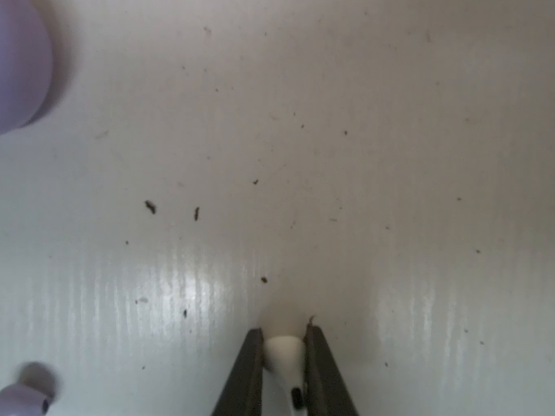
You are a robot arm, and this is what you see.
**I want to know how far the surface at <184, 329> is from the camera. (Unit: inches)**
4.0 inches.

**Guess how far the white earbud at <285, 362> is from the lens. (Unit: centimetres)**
9.4 centimetres.

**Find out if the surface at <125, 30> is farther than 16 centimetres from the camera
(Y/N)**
N.

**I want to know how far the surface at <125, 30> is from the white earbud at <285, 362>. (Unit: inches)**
4.5 inches.

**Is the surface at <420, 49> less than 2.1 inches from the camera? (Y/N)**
N.

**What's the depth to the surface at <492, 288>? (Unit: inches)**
3.7 inches.

